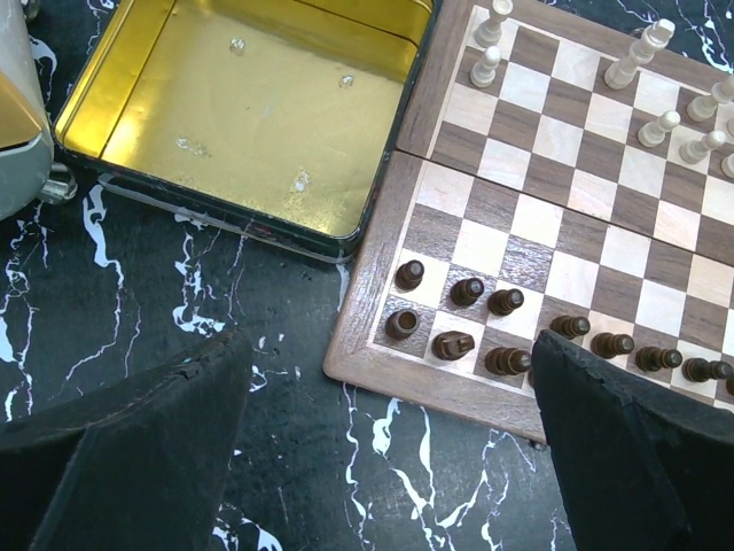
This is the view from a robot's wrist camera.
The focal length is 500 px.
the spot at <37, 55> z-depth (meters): 0.33
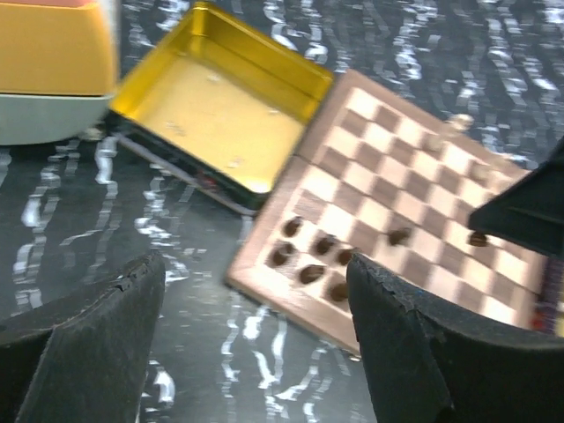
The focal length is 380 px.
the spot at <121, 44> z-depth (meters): 0.42
